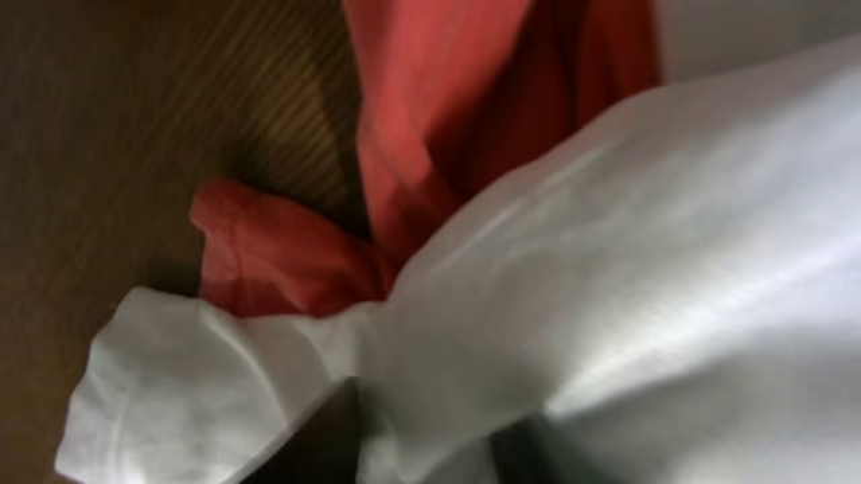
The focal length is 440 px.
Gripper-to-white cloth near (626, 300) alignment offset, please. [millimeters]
32 mm right / 34 mm up.

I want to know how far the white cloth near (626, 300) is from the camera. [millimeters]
Approximately 68 mm.

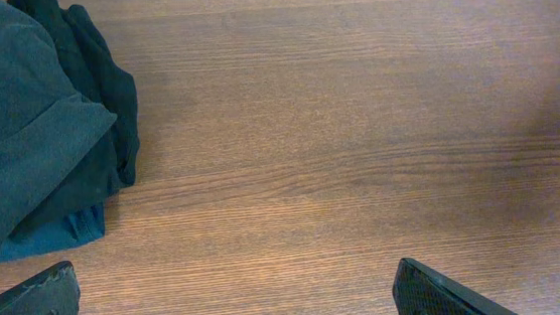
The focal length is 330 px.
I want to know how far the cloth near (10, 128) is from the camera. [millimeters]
Approximately 249 mm.

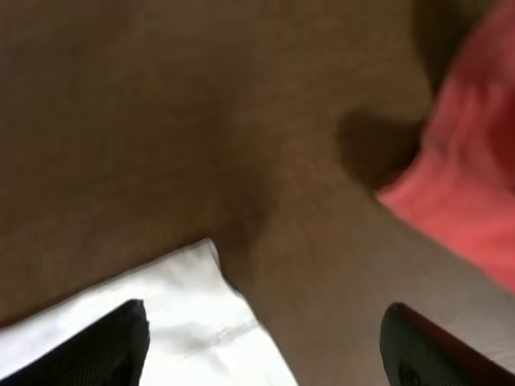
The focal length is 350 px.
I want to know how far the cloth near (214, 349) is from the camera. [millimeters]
Approximately 161 mm.

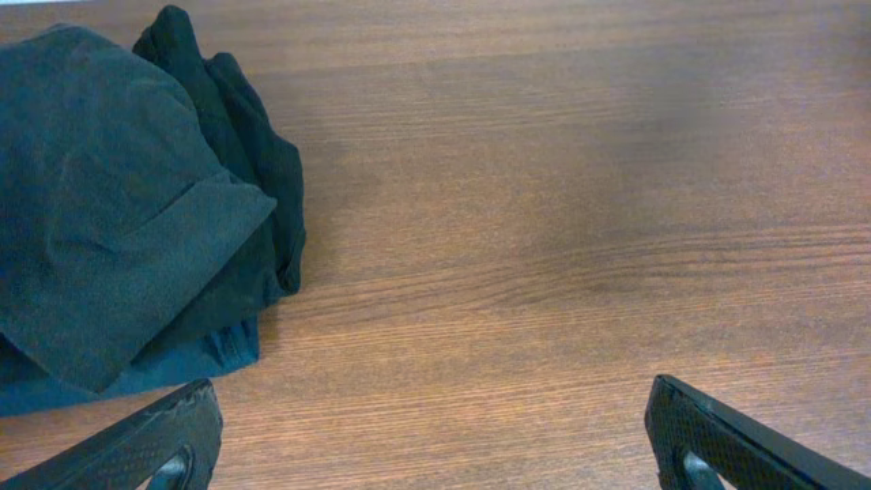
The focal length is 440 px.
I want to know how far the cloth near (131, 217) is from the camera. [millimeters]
Approximately 255 mm.

